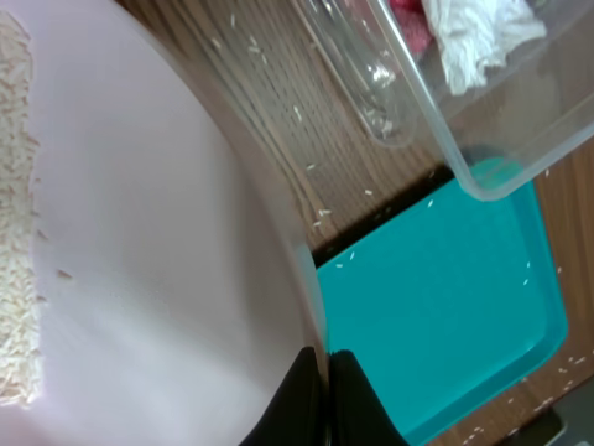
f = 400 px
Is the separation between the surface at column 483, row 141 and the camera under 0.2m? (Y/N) N
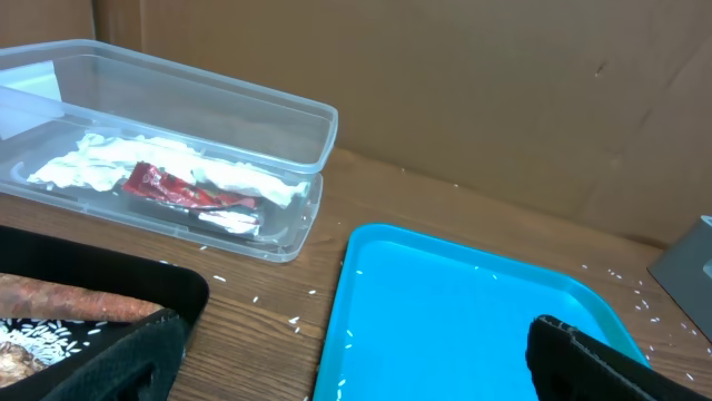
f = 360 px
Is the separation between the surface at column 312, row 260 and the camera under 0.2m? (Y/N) N
